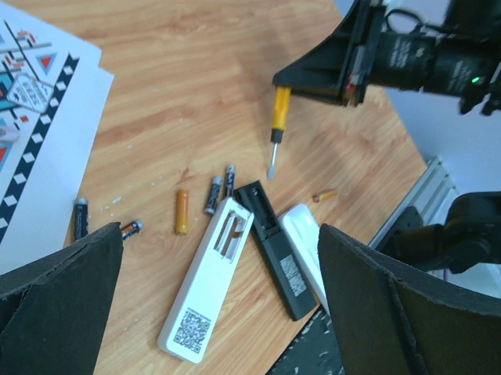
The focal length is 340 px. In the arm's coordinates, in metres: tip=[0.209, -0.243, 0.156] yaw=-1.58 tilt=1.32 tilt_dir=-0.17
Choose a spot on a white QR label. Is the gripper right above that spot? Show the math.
White QR label: pixel (291, 273)
Where the gripper would land: (118, 273)
Error right in the image ~ 0.178 m
Error up in the image ~ 0.015 m
Image right, in the arm's axes = (cos(yaw), sin(yaw)) = (cos(-1.58), sin(-1.58)) = (-0.009, -1.000)
Image up, in the arm's axes = (-sin(yaw), cos(yaw)) = (1.000, -0.009)
Move = error right * image right + error up * image up = 0.178 * (-0.009, -1.000) + 0.015 * (1.000, -0.009) = (0.013, -0.178) m
Target = tip + move = (0.209, -0.243) + (0.013, -0.178) = (0.222, -0.421) m
Distance to move = sqrt(0.013**2 + (-0.178)**2) = 0.178 m
Lined up (within 0.02 m)? 0.178 >= 0.02, so no
